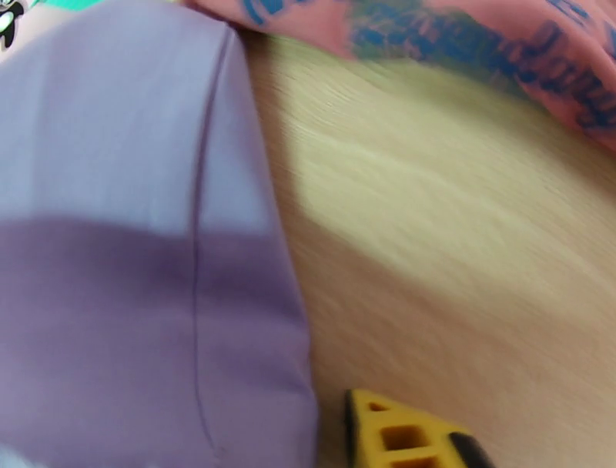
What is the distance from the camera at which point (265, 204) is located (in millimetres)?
102

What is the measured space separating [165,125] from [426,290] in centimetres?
10.6

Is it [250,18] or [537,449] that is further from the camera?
[250,18]

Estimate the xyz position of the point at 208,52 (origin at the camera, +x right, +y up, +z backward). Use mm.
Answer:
(-44, 77, -109)

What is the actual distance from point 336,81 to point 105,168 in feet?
0.310

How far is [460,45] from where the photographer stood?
0.077 m

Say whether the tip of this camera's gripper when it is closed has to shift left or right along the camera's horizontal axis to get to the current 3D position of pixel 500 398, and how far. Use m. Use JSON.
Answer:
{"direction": "right", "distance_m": 0.053}

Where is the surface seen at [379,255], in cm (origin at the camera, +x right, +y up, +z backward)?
(1.8, -0.4, -9.6)

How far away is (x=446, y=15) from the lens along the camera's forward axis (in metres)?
0.077

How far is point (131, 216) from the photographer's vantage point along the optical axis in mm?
100

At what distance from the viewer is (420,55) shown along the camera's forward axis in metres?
0.087

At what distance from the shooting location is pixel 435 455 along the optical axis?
0.054 meters

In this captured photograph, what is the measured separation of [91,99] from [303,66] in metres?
0.095

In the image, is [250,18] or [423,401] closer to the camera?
[423,401]

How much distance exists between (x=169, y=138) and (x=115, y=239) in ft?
0.135

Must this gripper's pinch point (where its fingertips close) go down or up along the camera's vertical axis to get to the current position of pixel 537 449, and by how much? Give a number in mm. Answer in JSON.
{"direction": "down", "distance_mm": 19}

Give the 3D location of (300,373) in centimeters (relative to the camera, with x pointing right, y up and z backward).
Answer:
(-0.5, -3.9, -9.1)

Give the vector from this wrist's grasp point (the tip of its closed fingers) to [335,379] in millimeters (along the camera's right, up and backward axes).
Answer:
(3, 6, -5)

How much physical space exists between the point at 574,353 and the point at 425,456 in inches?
2.36

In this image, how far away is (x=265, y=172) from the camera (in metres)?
0.108

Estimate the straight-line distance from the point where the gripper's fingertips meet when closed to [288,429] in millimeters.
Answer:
15

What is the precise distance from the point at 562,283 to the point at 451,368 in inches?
1.71

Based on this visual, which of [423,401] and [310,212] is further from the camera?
[310,212]

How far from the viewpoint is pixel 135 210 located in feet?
0.328

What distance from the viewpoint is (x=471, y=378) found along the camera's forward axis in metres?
0.081
